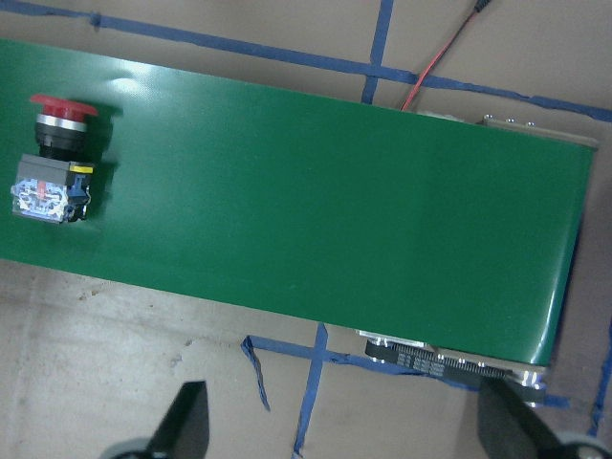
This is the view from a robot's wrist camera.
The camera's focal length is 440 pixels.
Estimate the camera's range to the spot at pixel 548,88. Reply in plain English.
The estimated depth of the spot at pixel 548,88 from the camera is 36.2 cm.

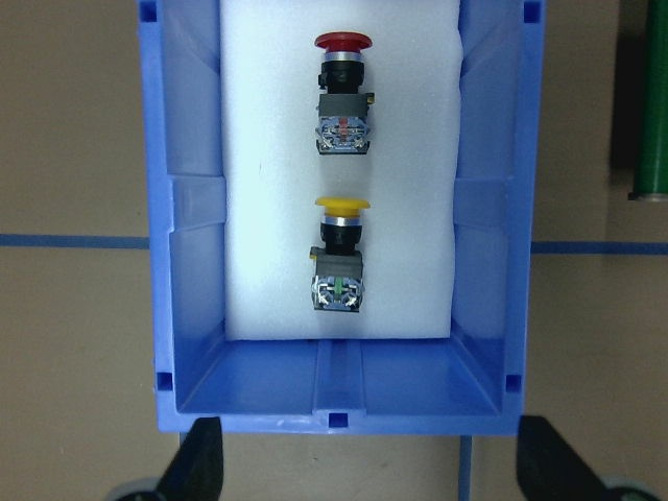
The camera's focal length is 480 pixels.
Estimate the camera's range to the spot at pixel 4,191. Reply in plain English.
The estimated depth of the spot at pixel 4,191 from the camera is 38.6 cm.

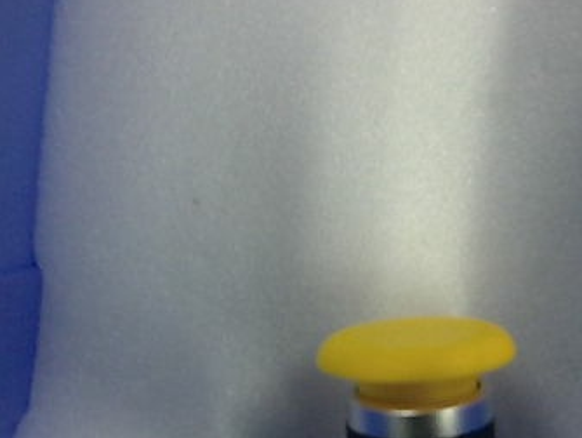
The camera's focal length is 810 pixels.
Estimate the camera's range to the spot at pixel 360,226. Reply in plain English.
The estimated depth of the spot at pixel 360,226 from the camera is 18.1 cm.

